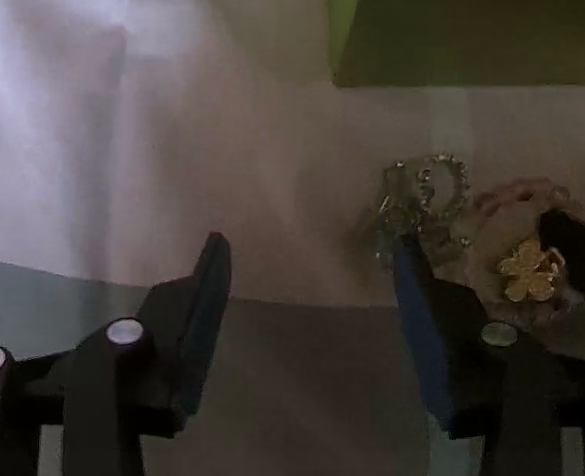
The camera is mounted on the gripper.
The picture puts the point at 350,296 at a depth of 146 mm.
From the lens, the point at 358,283 is about 146 mm away.
From the lens, the point at 551,283 is about 139 mm away.
The point at 140,330 and the point at 350,296 sit about 77 mm from each other.
Between the point at 447,99 and the point at 140,330, the one closer to the camera is the point at 140,330.
